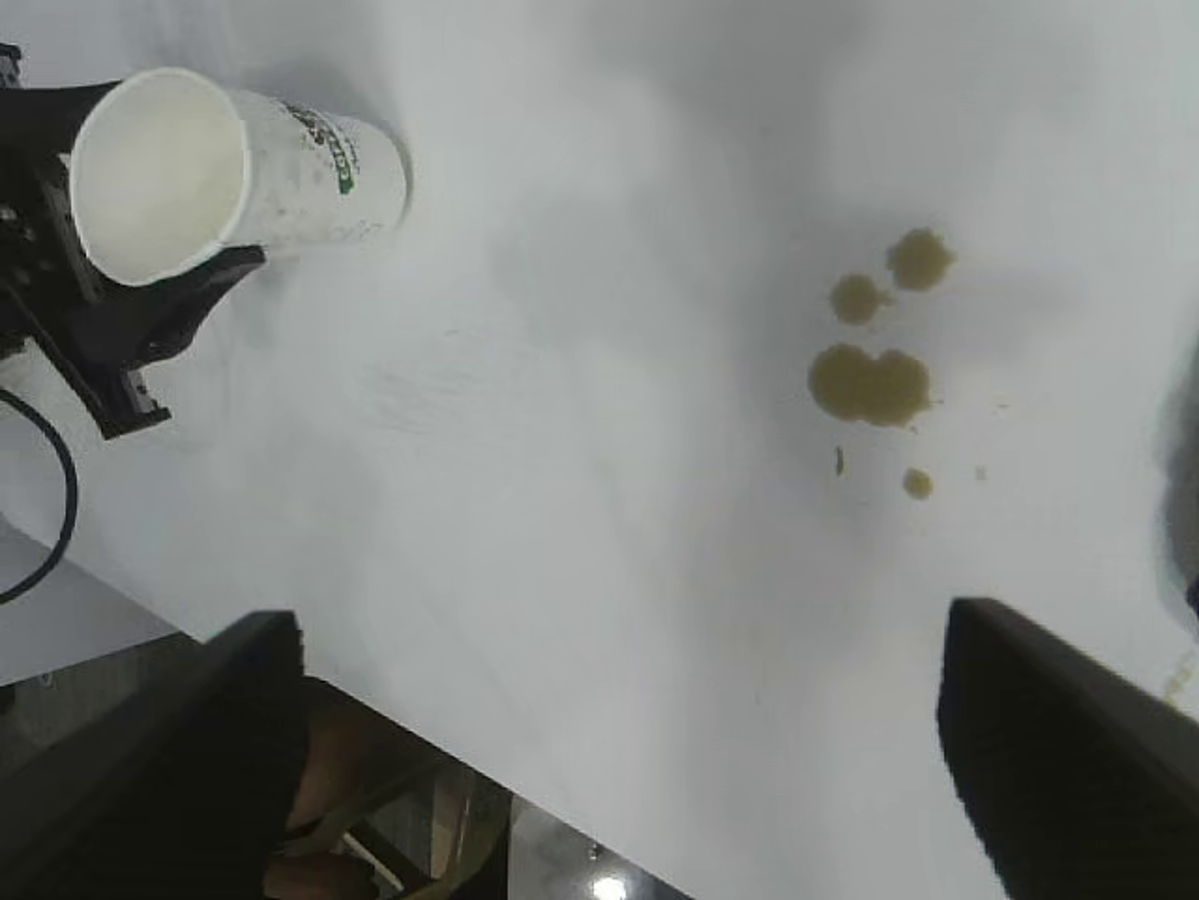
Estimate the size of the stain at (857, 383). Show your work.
True size ~ 4.1 cm
Edge pixels: (808, 377), (929, 394)
Size in the image = sqrt((929 - 808)**2 + (394 - 377)**2) = 122 px
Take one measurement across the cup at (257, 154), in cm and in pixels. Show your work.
True size ~ 12.8 cm
Edge pixels: (72, 193), (378, 129)
Size in the image = sqrt((378 - 72)**2 + (193 - 129)**2) = 313 px
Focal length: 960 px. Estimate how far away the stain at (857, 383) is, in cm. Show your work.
Depth = focal length * true size / size in the image = 960 * 4.1 / 122 = 32.3 cm
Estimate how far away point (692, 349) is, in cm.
36.5
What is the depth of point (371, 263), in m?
0.459
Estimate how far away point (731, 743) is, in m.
0.371
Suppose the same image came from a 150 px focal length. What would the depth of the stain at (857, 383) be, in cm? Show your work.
Depth = focal length * true size / size in the image = 150 * 4.1 / 122 = 5.0 cm
